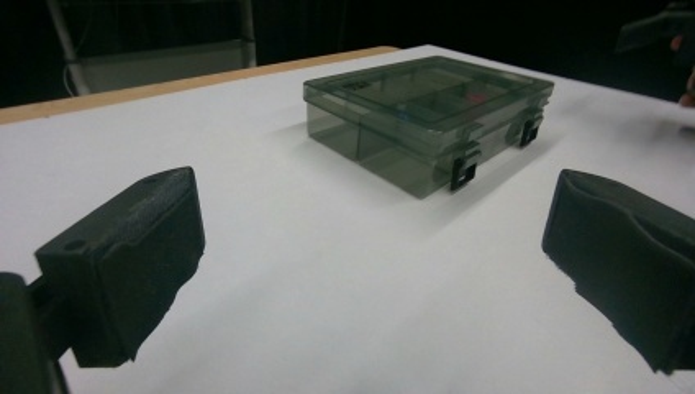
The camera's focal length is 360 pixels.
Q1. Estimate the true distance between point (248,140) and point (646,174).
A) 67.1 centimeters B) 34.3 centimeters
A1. B

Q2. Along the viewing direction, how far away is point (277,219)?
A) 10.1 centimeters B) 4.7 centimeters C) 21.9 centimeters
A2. C

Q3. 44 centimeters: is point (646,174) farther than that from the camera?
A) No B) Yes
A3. A

